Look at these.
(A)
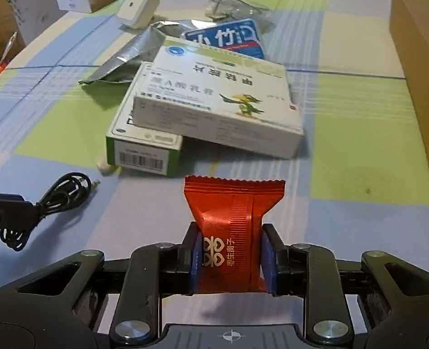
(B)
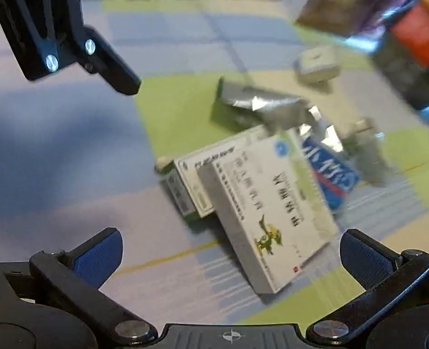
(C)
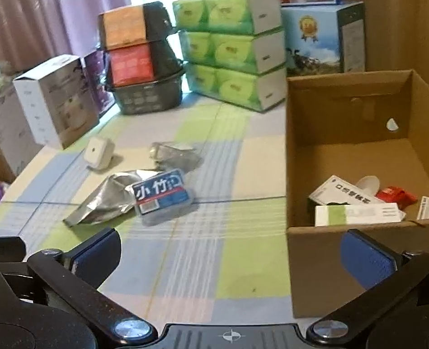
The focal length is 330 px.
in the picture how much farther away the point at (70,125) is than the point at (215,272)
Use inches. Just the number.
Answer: 13.6
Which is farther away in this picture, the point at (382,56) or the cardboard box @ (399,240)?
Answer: point at (382,56)
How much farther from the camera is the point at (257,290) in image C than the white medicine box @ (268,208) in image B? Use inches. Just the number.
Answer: 3.5
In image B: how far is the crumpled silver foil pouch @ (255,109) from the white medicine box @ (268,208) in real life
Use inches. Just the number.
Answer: 5.4
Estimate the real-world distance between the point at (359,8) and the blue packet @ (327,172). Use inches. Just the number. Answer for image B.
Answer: 16.6
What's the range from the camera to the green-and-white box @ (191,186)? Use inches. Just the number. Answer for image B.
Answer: 10.8
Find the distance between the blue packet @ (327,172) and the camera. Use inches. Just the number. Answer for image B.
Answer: 13.6
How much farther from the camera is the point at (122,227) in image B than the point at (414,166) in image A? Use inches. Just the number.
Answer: 1.5
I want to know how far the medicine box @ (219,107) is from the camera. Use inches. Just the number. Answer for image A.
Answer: 9.5
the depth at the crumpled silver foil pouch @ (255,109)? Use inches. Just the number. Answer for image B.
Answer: 14.6
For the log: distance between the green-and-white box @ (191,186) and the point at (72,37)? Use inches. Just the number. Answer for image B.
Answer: 6.0
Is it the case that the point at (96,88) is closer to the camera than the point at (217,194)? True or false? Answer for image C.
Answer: false
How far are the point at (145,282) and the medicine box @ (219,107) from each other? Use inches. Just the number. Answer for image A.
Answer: 7.1
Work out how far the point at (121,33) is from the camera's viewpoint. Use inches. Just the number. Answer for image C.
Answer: 27.7
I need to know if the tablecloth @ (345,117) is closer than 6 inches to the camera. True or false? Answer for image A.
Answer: false
